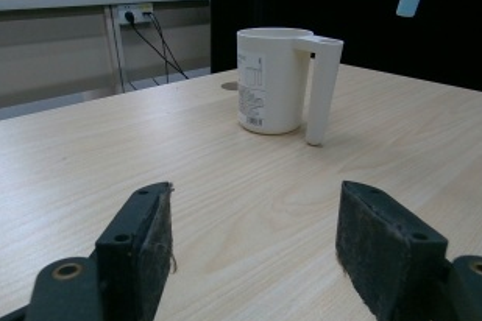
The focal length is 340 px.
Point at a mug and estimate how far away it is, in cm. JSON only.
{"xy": [273, 49], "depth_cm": 31.1}
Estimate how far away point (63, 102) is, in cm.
147.7
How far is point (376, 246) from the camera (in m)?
0.080
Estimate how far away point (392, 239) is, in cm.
7.3
